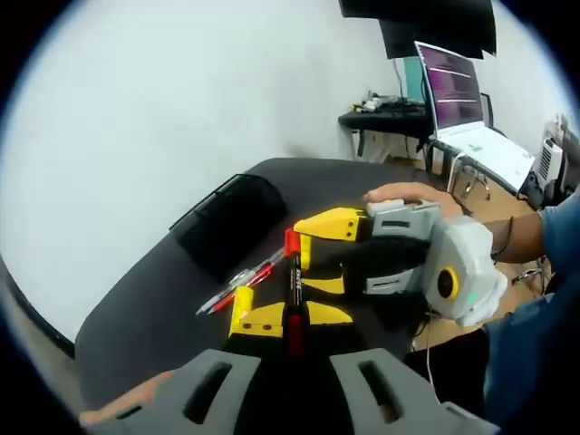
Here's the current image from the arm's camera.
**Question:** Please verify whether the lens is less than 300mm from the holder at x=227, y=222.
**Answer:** No.

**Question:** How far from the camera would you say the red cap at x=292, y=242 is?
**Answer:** Its depth is about 17.6cm.

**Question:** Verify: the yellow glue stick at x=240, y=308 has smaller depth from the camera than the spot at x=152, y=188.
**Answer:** Yes.

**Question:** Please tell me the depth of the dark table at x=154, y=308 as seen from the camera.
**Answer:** Roughly 30.3cm from the viewpoint.

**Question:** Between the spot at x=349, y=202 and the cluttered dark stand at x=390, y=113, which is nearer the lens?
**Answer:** The spot at x=349, y=202, it seems.

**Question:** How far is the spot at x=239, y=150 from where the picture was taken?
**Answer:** Depth: 70.0cm.

